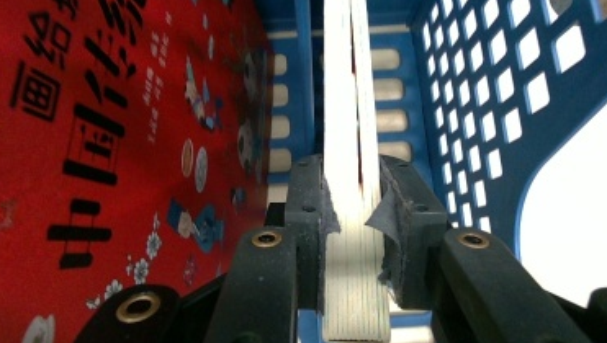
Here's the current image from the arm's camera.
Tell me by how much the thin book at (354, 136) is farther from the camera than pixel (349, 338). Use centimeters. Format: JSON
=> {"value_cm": 2.1}
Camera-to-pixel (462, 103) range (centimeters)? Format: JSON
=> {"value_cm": 18.1}
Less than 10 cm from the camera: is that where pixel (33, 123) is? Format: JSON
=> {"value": true}
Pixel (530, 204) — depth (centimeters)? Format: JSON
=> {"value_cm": 23.2}
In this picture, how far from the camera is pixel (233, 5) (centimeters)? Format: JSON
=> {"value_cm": 17.3}
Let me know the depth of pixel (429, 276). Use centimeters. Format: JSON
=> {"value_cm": 7.9}
